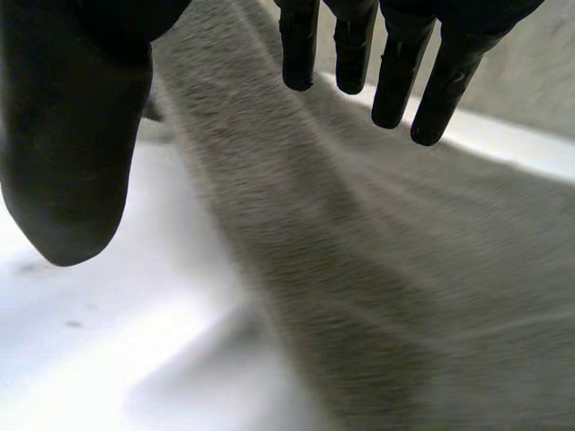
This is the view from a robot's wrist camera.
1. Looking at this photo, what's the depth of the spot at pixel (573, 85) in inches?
21.0 inches.
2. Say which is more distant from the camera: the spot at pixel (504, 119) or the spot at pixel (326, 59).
The spot at pixel (326, 59).
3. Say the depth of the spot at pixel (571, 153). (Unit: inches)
20.4 inches.
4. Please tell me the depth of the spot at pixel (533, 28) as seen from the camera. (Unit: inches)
21.2 inches.
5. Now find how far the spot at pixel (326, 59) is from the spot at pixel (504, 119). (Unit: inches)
15.0 inches.
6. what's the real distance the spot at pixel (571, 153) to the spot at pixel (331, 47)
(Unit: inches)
19.2 inches.
